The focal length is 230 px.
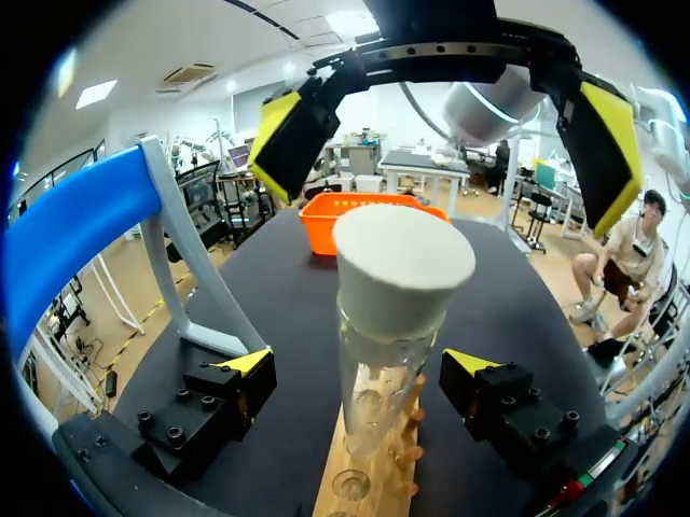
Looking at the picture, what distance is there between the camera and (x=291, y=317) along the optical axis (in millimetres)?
317

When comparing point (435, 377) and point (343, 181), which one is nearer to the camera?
point (435, 377)

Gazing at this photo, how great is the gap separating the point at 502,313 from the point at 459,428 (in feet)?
0.676

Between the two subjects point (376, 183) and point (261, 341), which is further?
point (376, 183)

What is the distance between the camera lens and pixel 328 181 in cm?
340.8

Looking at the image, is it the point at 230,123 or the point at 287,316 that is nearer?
the point at 287,316

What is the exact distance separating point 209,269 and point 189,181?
1.224 m

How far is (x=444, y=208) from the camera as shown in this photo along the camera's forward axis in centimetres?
291.9

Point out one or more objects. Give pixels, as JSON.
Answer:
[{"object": "stopper", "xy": [401, 270]}, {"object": "test tube", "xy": [380, 367]}]

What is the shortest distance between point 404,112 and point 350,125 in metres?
1.205

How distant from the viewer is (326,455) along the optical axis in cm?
16.2

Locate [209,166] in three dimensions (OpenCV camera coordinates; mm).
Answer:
(-911, -643, 1108)

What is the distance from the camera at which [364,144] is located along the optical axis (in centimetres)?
344.1

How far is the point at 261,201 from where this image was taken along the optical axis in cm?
239.5

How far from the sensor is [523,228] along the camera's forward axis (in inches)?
96.57

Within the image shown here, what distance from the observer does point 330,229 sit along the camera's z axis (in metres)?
0.412

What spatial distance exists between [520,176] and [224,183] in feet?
10.484

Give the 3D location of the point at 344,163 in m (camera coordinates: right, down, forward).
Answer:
(-0.195, -1.809, 3.601)
